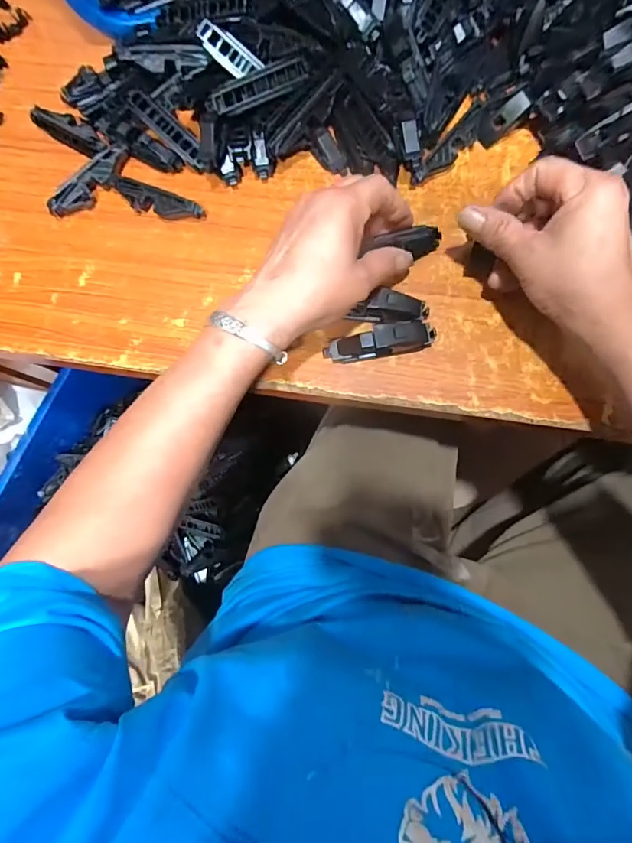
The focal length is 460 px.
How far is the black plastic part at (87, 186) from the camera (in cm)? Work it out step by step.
Endpoints: (56, 216), (124, 148)
Actual size ~ 7.9 cm
Apparent size = sqrt((124 - 56)**2 + (216 - 148)**2) = 96 px
Distance = focal length * actual size / apparent size = 460 * 7.9 / 96 = 37.9 cm
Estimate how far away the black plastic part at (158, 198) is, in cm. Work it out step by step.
Endpoints: (112, 186), (203, 217)
Actual size ~ 7.8 cm
Apparent size = sqrt((203 - 112)**2 + (217 - 186)**2) = 96 px
Distance = focal length * actual size / apparent size = 460 * 7.8 / 96 = 37.4 cm
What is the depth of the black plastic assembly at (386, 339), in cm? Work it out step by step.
Endpoints: (323, 349), (435, 333)
Actual size ~ 8.3 cm
Apparent size = sqrt((435 - 323)**2 + (349 - 333)**2) = 113 px
Distance = focal length * actual size / apparent size = 460 * 8.3 / 113 = 33.8 cm
